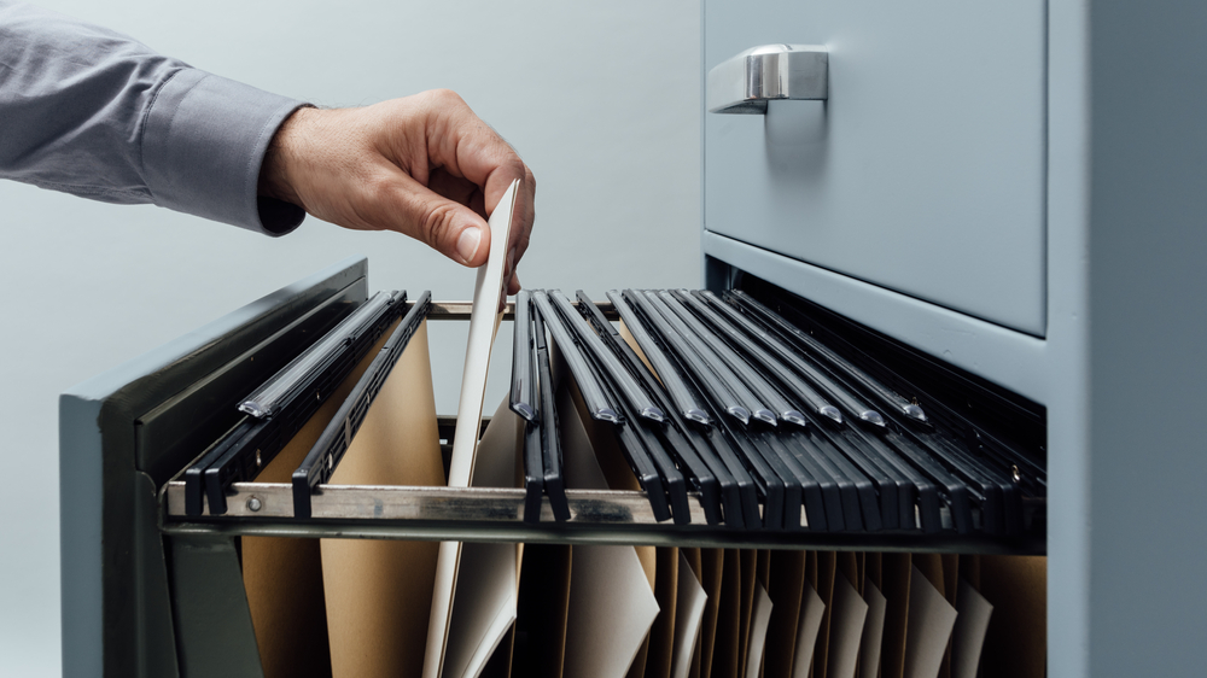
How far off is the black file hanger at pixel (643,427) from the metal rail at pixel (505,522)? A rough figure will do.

0.09m.

